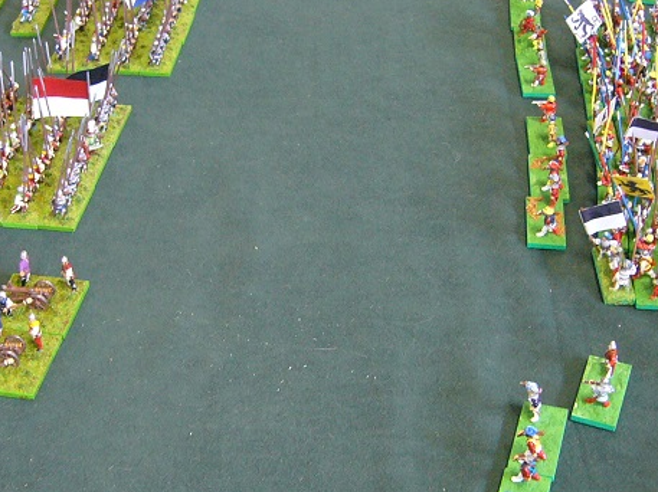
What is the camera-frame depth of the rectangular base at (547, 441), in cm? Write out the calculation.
Opposite edges: (558, 406), (543, 477)
Real size across the view ≈ 3.2 cm
Size in the image = sqrt((558 - 543)^2 + (477 - 406)^2) = 73 px
Focal length ≈ 1160 px
Distance = focal length * real size / size in the image = 1160 * 3.2 / 73 = 50.8 cm
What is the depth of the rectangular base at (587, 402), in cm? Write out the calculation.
Opposite edges: (603, 357), (585, 425)
Real size across the view ≈ 3.2 cm
Size in the image = sqrt((603 - 585)^2 + (425 - 357)^2) = 70 px
Distance = focal length * real size / size in the image = 1160 * 3.2 / 70 = 53.0 cm
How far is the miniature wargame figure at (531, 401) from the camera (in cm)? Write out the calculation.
Opposite edges: (528, 380), (538, 422)
Real size across the view ≈ 1.9 cm
Size in the image = sqrt((538 - 528)^2 + (422 - 380)^2) = 43 px
Distance = focal length * real size / size in the image = 1160 * 1.9 / 43 = 51.3 cm
